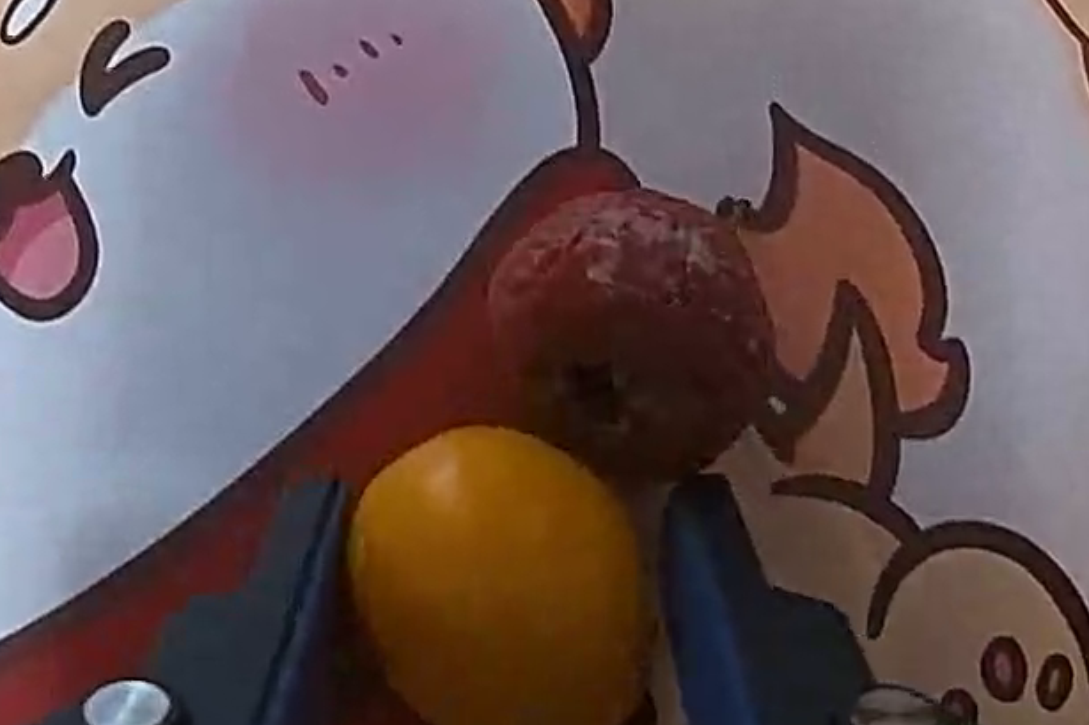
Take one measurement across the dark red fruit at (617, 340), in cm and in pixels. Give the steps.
Real span: about 2.9 cm
Edges: (502, 366), (767, 308)
Apparent span = sqrt((767 - 502)^2 + (366 - 308)^2) = 271 px
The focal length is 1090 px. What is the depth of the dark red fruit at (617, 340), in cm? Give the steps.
Distance = focal length * real span / apparent span = 1090 * 2.9 / 271 = 11.7 cm
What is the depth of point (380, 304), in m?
0.139
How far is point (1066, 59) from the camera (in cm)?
15.7
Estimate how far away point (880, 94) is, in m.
0.153
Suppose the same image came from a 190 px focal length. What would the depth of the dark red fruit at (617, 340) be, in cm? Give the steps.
Distance = focal length * real span / apparent span = 190 * 2.9 / 271 = 2.0 cm
